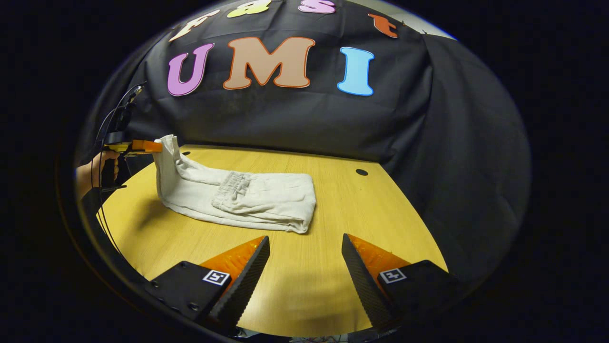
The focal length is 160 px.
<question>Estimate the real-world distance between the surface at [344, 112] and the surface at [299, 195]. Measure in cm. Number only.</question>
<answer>45.0</answer>
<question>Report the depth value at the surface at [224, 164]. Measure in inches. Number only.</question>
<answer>22.1</answer>
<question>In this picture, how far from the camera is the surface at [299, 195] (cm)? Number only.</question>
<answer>39.4</answer>
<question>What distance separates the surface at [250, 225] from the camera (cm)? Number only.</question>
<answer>30.8</answer>
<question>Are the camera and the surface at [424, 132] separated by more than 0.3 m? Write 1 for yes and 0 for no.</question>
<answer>1</answer>
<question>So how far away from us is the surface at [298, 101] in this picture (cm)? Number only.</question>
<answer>56.8</answer>
